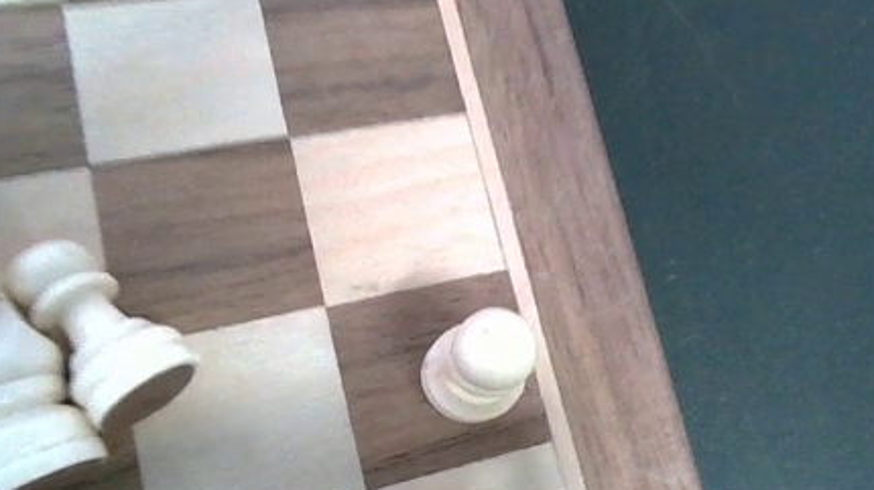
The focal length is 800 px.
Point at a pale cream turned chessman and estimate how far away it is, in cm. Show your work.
Location: (131, 364)
Endpoints: (29, 251), (162, 408)
Span in pixels = √((162 - 29)² + (408 - 251)²) = 206 px
Real span ≈ 2.8 cm
Distance = focal length · real span / span in pixels = 800 · 2.8 / 206 = 10.9 cm
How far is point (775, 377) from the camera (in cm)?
17.1
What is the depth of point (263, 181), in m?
0.129
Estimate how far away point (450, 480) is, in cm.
12.5
